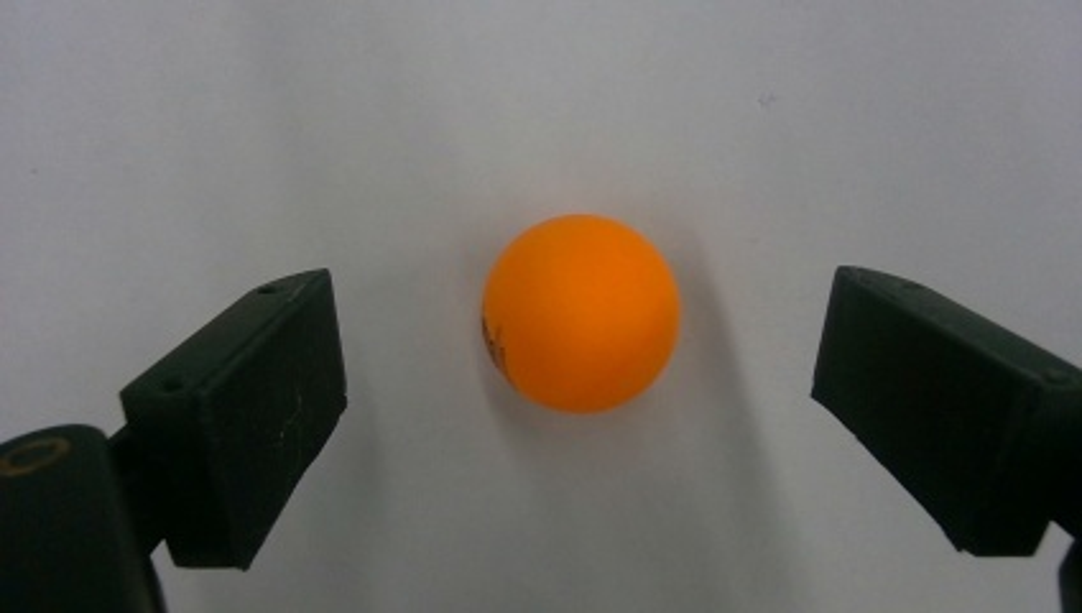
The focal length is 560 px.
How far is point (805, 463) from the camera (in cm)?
13.2
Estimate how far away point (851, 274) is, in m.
0.089
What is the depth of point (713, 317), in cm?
13.4
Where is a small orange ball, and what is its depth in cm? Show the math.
Pixel: (580, 312)
Endpoints: (483, 314), (680, 314)
Size in pixels = 680 - 483 = 197 px
Real size ~ 3.7 cm
Distance = focal length * real size / size in pixels = 560 * 3.7 / 197 = 10.5 cm
